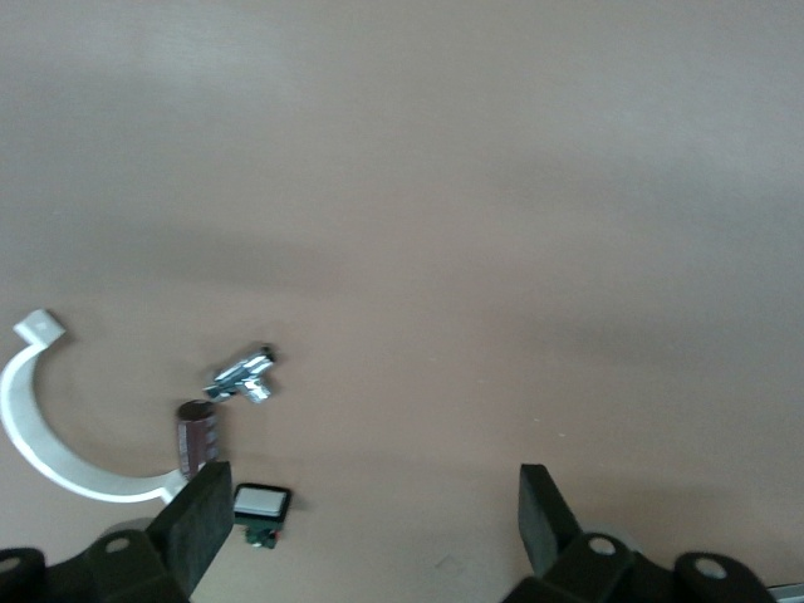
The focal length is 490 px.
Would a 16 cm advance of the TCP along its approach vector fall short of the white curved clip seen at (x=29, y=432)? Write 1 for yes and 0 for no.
1
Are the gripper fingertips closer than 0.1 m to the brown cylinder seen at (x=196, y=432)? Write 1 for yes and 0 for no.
0
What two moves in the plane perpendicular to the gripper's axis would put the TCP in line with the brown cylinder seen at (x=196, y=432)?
15.8 cm left, then 5.8 cm down
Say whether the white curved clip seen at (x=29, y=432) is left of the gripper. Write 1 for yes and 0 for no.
1
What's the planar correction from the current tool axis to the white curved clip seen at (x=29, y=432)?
31.0 cm left, then 6.6 cm down
